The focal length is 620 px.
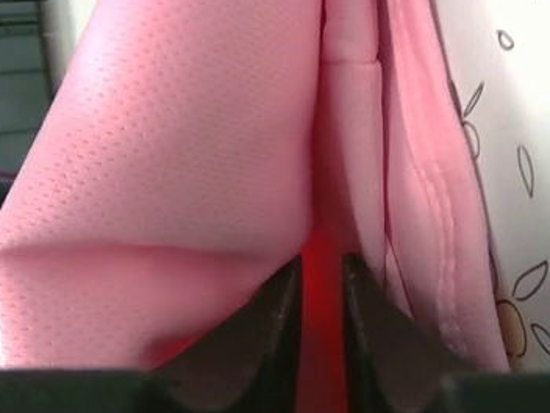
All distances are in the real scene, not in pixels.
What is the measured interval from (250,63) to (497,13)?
3.9 cm

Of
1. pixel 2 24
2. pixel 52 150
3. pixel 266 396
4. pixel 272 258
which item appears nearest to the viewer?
pixel 266 396

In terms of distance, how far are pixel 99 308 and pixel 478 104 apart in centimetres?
6.7

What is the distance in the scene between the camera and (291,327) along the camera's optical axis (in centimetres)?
11.0

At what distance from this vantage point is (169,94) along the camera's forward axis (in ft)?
0.307

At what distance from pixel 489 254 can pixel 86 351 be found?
65mm

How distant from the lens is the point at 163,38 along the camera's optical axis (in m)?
0.091

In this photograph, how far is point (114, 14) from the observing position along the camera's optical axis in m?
0.091

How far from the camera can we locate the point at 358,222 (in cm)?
12.5

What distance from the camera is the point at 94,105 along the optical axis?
0.300 ft

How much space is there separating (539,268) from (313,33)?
5.6 cm

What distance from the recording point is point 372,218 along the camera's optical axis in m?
0.124

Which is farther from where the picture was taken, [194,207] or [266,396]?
[194,207]

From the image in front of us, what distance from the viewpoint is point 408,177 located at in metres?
0.114

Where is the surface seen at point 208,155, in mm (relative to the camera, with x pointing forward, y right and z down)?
(100, -11, -8)

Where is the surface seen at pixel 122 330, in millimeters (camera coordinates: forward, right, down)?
(94, -22, 18)

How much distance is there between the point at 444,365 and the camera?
0.264 ft

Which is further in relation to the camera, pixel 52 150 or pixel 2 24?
pixel 2 24

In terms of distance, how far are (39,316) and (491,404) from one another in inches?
3.04

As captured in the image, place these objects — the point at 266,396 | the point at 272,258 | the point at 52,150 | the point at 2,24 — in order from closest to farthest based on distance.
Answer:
the point at 266,396
the point at 52,150
the point at 272,258
the point at 2,24

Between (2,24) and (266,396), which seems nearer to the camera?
(266,396)

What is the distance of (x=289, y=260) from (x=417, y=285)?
2.9cm

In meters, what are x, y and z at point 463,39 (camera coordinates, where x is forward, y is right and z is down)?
(0.098, 0.031, -0.027)
